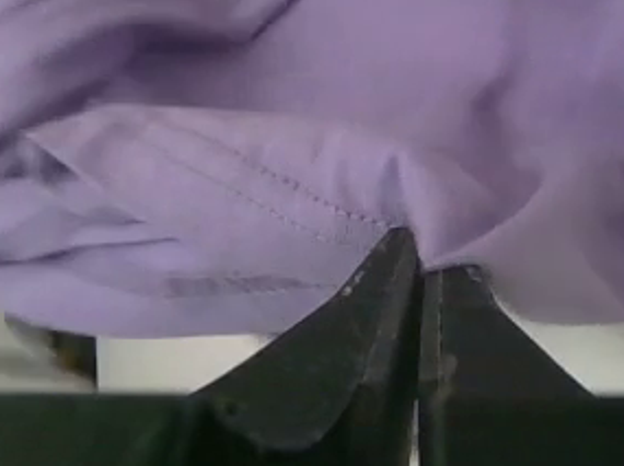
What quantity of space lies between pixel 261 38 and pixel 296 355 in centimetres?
22.6

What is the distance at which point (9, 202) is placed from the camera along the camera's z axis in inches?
10.73

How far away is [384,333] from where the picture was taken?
0.327 feet

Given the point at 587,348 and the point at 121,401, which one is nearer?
the point at 121,401

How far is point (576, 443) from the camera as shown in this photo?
34 mm

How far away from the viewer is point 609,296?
18.2 cm

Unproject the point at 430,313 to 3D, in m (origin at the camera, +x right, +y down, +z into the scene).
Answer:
(0.015, 0.010, 0.106)

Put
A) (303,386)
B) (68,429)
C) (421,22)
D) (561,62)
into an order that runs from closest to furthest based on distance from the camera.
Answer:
(68,429)
(303,386)
(561,62)
(421,22)

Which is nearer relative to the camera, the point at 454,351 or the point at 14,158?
the point at 454,351

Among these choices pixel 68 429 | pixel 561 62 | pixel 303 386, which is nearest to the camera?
pixel 68 429

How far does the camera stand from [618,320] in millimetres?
187

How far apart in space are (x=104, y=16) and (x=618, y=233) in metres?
0.168

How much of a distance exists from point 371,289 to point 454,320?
1.6 cm

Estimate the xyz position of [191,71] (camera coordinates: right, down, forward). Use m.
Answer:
(-0.040, -0.055, 0.294)

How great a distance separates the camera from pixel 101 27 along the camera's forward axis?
0.269 meters

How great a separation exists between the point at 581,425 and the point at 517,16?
0.209 metres

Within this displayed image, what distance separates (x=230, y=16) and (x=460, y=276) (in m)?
0.209

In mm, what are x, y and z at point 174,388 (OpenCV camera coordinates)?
(-67, 78, 458)

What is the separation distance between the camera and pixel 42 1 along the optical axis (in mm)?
268

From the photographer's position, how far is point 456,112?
0.764 feet

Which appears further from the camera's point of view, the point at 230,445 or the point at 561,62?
the point at 561,62

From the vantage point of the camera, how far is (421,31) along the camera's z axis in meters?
0.257

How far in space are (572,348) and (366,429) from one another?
0.187 m
